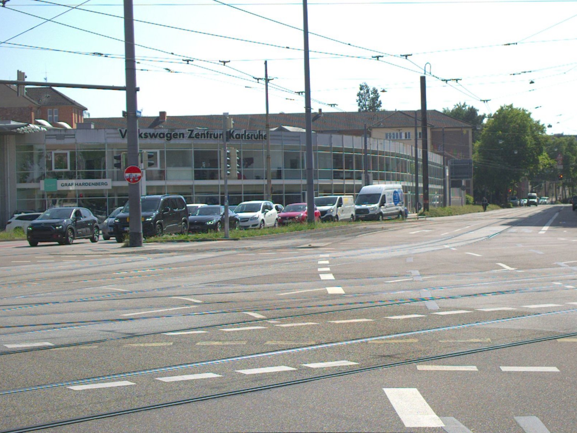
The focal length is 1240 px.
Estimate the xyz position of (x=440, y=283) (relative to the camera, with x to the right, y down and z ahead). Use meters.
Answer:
(2.57, 1.11, 20.82)

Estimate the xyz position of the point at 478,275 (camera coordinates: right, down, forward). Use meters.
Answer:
(3.51, 1.09, 22.75)

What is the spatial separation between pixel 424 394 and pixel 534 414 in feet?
3.42

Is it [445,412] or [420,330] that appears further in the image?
[420,330]

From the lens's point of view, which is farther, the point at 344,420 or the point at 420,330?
the point at 420,330

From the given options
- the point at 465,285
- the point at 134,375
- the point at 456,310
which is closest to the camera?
the point at 134,375

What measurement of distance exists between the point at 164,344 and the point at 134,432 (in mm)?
4674

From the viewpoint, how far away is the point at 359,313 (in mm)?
15653

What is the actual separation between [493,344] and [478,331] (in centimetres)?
118

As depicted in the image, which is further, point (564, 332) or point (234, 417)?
point (564, 332)

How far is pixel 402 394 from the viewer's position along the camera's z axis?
9131 millimetres

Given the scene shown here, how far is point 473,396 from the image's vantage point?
29.5 ft

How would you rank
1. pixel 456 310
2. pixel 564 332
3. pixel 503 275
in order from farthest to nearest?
pixel 503 275
pixel 456 310
pixel 564 332

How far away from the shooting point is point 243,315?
1540 centimetres

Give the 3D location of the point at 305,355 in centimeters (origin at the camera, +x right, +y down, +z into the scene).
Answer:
(15, 127, 1136)

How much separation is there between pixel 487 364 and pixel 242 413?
3.04 metres

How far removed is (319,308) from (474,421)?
8.54 meters

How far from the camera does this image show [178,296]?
1923cm

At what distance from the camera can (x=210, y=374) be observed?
10318 mm

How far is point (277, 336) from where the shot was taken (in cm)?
1301

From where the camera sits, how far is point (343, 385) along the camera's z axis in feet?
31.3

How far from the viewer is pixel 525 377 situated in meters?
9.89

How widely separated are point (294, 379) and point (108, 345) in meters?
3.35
